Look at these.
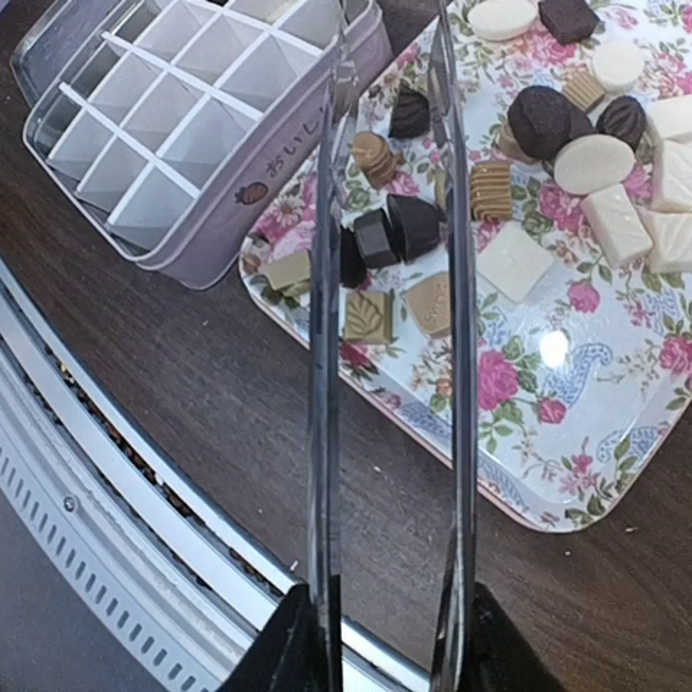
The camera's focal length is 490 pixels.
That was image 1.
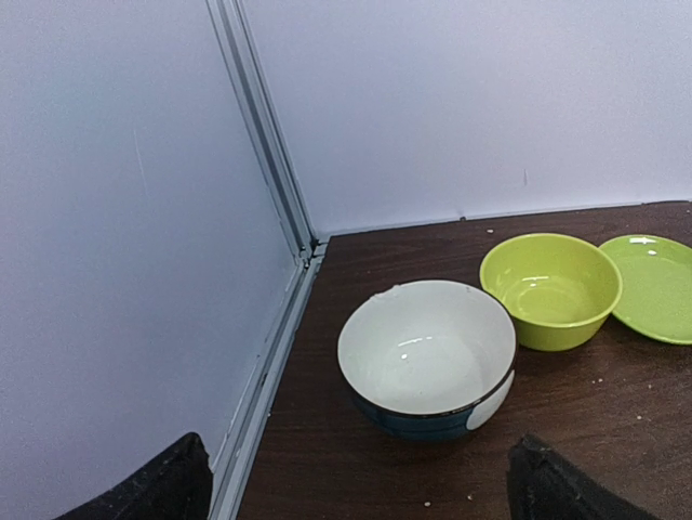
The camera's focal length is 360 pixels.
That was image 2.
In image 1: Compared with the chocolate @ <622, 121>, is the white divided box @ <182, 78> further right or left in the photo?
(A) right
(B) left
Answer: (B) left
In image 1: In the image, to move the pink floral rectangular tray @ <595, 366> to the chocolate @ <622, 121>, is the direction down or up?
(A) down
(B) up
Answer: (B) up
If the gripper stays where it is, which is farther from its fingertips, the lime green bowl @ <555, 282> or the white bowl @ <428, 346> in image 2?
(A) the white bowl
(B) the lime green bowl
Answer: (B) the lime green bowl
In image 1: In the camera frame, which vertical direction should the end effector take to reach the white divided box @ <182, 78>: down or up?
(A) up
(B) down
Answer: (A) up
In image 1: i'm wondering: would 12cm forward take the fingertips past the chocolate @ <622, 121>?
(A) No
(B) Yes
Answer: (A) No
